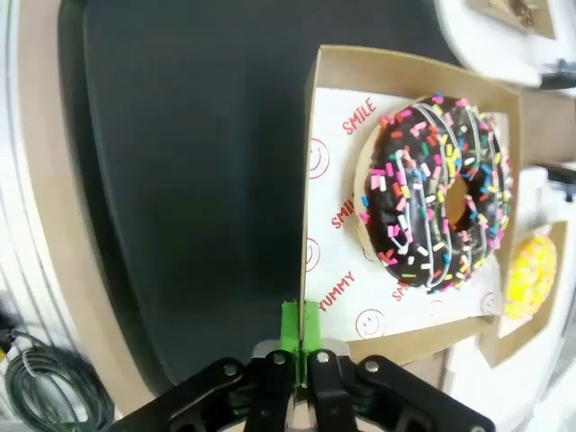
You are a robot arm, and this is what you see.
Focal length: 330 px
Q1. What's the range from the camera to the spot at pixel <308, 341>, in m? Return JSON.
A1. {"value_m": 0.109}

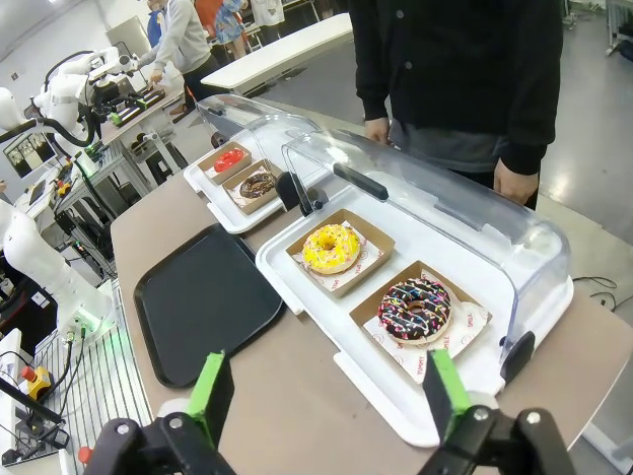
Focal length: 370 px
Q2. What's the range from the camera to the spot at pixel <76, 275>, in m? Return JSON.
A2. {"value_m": 0.883}

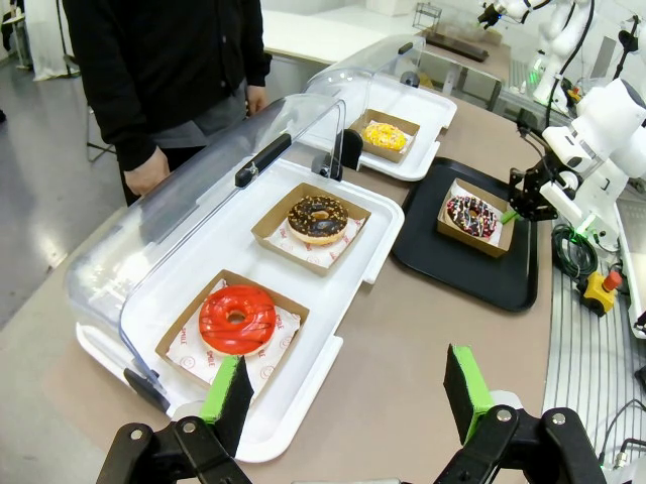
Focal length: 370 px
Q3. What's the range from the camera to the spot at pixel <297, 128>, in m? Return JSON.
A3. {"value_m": 0.416}

